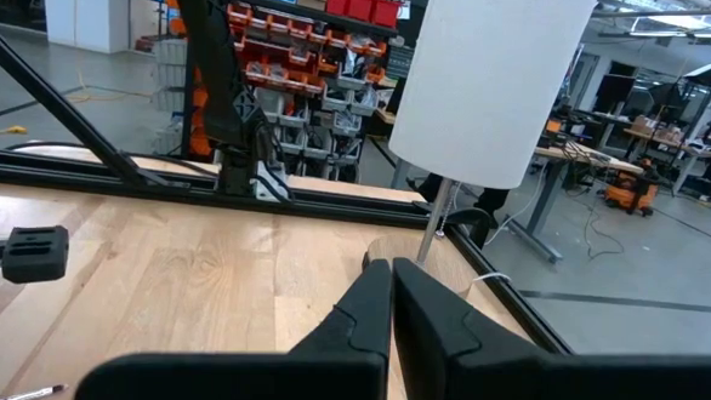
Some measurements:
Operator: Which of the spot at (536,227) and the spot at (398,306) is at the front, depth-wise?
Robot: spot at (398,306)
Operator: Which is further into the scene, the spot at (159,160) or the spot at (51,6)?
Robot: spot at (51,6)
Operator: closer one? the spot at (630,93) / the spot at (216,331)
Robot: spot at (216,331)
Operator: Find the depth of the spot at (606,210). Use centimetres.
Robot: 410
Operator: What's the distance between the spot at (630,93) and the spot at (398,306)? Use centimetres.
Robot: 568
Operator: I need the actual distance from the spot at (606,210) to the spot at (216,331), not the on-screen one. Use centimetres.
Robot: 462
